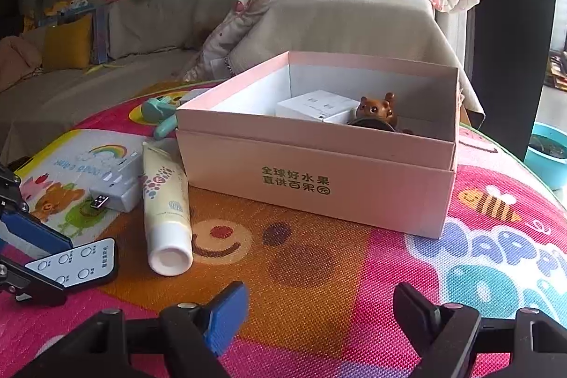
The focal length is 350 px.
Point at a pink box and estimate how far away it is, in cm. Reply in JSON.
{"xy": [354, 174], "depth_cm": 20.8}
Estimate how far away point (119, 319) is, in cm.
7.8
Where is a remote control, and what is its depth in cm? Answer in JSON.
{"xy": [92, 262], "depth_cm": 18.6}
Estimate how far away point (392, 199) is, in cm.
20.8
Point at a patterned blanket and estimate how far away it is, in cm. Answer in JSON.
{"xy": [320, 279], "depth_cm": 19.2}
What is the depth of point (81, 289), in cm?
17.8
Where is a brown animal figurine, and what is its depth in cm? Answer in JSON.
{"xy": [370, 108], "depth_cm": 31.0}
